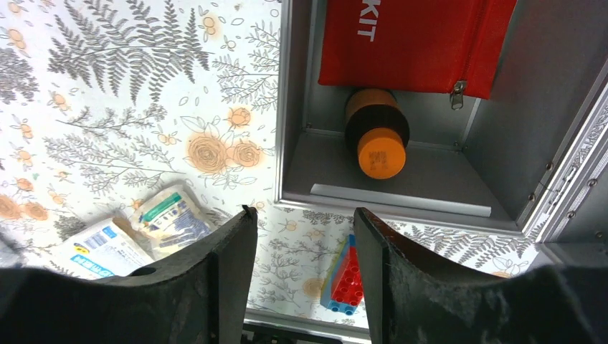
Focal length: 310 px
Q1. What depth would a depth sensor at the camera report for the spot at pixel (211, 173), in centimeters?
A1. 33.0cm

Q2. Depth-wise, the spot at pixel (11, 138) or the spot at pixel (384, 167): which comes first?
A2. the spot at pixel (384, 167)

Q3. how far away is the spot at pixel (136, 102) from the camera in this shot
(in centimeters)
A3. 29.8cm

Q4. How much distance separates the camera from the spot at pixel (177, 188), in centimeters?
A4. 33.0cm

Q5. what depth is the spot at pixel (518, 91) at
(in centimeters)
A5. 22.3cm

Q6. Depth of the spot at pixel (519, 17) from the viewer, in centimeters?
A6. 23.0cm

